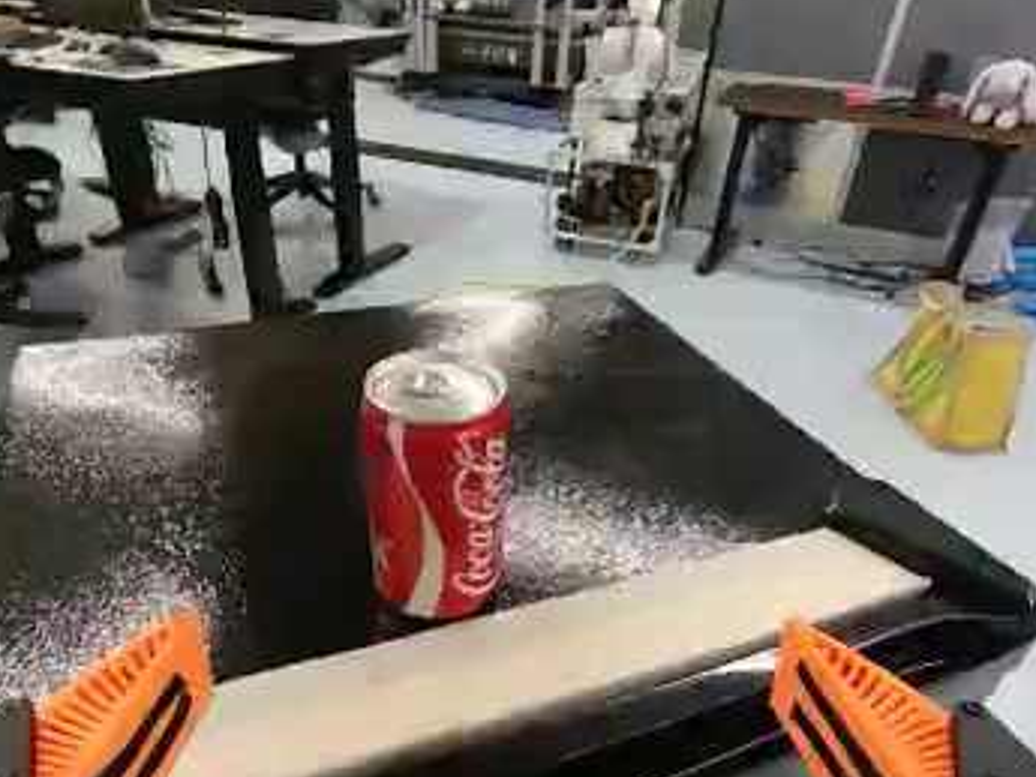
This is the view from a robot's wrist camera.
Does the can fit in 14 cm of space side to side? Return a boolean.
Answer:
true
Along its longest axis, how long is the can?
Answer:
about 11.7 cm
